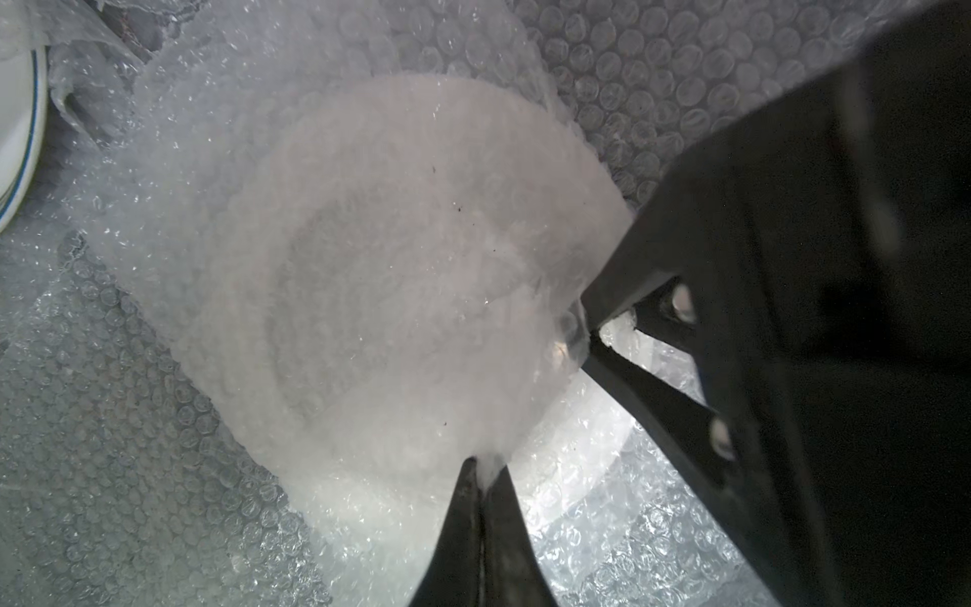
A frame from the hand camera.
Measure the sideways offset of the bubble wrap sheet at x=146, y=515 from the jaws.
Left 18.2 centimetres
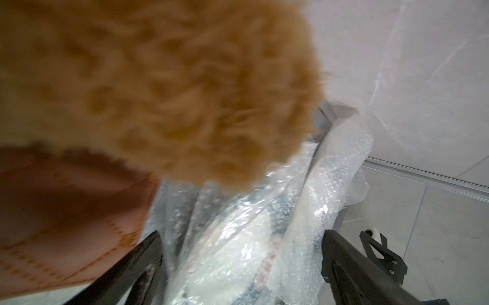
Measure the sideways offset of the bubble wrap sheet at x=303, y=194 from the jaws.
Right 9.6 centimetres
